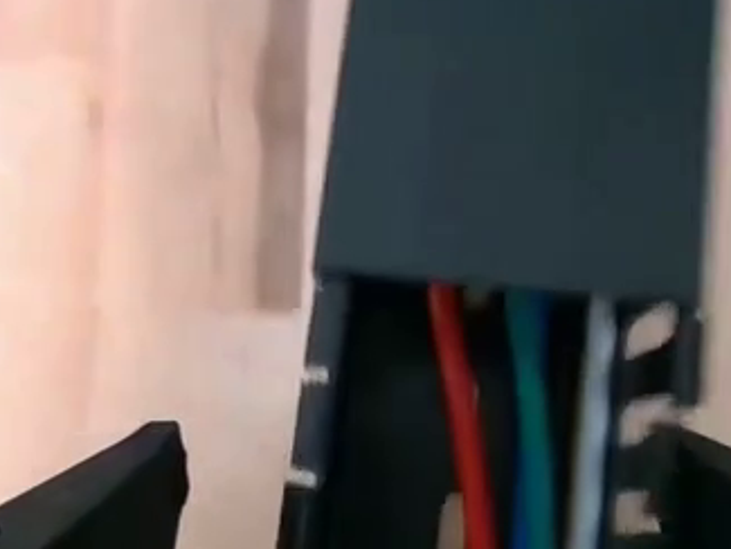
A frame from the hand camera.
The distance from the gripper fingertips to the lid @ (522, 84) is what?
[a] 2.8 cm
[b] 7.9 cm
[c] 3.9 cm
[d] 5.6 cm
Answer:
d
